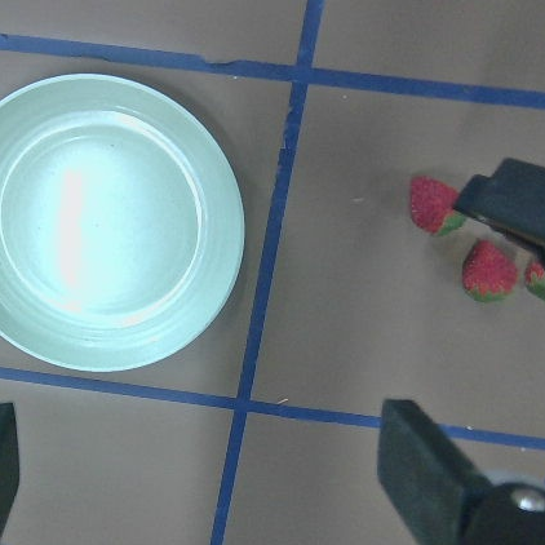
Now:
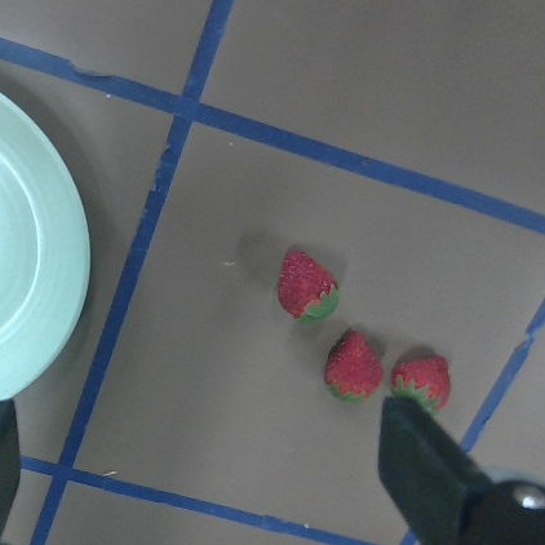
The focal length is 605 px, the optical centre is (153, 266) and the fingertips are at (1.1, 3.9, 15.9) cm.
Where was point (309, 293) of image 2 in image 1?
[444, 208]
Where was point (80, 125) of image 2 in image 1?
[216, 106]
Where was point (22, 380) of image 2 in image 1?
[198, 326]
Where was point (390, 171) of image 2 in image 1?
[490, 92]
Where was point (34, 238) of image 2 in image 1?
[192, 206]
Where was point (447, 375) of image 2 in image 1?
out of view
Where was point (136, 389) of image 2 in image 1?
[294, 323]
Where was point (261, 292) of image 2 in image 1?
[395, 217]
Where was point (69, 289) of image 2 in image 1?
[227, 244]
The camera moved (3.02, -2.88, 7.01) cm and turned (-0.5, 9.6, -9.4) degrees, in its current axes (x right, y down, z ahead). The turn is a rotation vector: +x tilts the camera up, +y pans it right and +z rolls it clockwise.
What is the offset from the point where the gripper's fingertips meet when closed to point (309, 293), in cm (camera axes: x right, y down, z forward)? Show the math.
Match in image 1: (444, 208)
Lens distortion: small
With the camera's turn undone = (444, 208) rotated by (0.5, -9.6, 9.4) degrees = (333, 244)
Shift in y = 244 − 293 = -49 px
Pixels from centre = 244 − 266 = -22 px
Depth = (focal length × move down − pixels from centre × move ahead) ÷ shift = (605 × (-2.88) − (-22) × 7.01) ÷ (-49) = (-1742.4 − (-154.22)) ÷ (-49) = -1588.18 ÷ (-49) = 32.4 cm
Right of the camera = (x − centre x) × depth ÷ focal length = (309 − 153) × 32.4 ÷ 605 = 8.4 cm
Down from the camera = (y − centre y) × depth ÷ focal length = (293 − 266) × 32.4 ÷ 605 = 1.4 cm
Offset = (right, down, depth) − fingertips = (8.4, 1.4, 32.4) − (1.1, 3.9, 15.9) = (7.3, -2.5, 16.5) cm
Between the fingers? no
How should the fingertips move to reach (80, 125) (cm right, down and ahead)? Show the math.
Match in image 1: (216, 106)
Lens distortion: small
With the camera's turn undone = (216, 106) rotated by (0.5, -9.6, 9.4) degrees = (140, 106)
Shift in x = 140 − 80 = 60 px
Pixels from centre = 140 − 153 = -13 px
Depth = (focal length × move right − pixels from centre × move ahead) ÷ shift = (605 × 3.02 − (-13) × 7.01) ÷ 60 = (1827.1 − (-91.13)) ÷ 60 = 1918.23 ÷ 60 = 32.0 cm
Right of the camera = (x − centre x) × depth ÷ focal length = (80 − 153) × 32.0 ÷ 605 = -3.9 cm
Down from the camera = (y − centre y) × depth ÷ focal length = (125 − 266) × 32.0 ÷ 605 = -7.5 cm
Offset = (right, down, depth) − fingertips = (-3.9, -7.5, 32.0) − (1.1, 3.9, 15.9) = (-5.0, -11.4, 16.1) cm
Between the fingers? no
